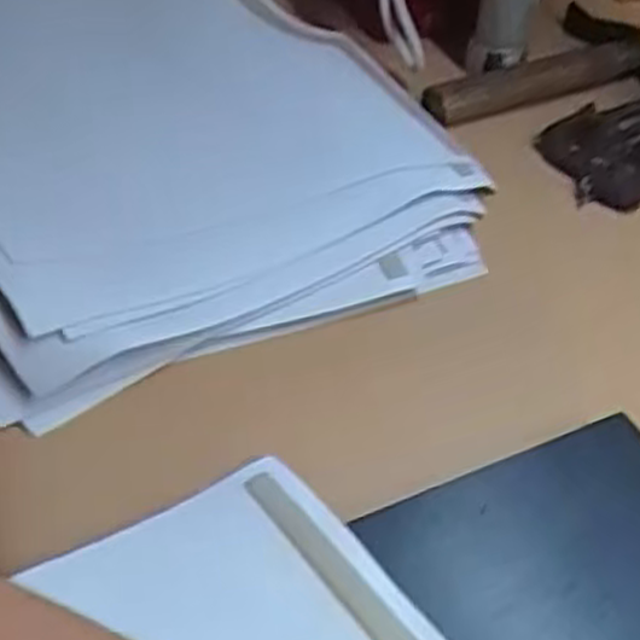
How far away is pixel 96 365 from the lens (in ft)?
1.508

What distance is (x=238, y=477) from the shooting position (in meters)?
0.433

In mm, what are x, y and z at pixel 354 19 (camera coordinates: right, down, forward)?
(25, -221, 684)

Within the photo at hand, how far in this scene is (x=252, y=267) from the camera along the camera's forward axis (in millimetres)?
503

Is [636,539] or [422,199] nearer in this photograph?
[636,539]

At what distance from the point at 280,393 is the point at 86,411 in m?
0.110

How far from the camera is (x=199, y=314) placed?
1.580 feet

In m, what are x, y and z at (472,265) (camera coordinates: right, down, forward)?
(0.091, -0.033, 0.554)

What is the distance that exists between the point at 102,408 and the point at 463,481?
0.598ft

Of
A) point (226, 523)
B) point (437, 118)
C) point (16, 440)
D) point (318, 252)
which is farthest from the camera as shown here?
point (437, 118)

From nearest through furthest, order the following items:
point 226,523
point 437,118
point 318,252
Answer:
point 226,523
point 318,252
point 437,118

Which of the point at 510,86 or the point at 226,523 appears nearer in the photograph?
the point at 226,523

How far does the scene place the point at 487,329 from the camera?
55.8cm

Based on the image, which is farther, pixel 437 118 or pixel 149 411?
pixel 437 118

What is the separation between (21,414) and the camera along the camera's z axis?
449mm

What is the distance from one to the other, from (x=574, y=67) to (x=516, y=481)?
0.357 metres

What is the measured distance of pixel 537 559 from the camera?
403 mm

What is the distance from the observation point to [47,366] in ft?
1.484

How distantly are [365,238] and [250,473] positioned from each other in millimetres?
163

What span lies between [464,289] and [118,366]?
0.671ft

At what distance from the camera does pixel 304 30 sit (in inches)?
25.01

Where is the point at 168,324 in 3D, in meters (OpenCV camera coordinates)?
(-0.076, 0.002, 0.471)

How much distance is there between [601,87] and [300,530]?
0.433 meters
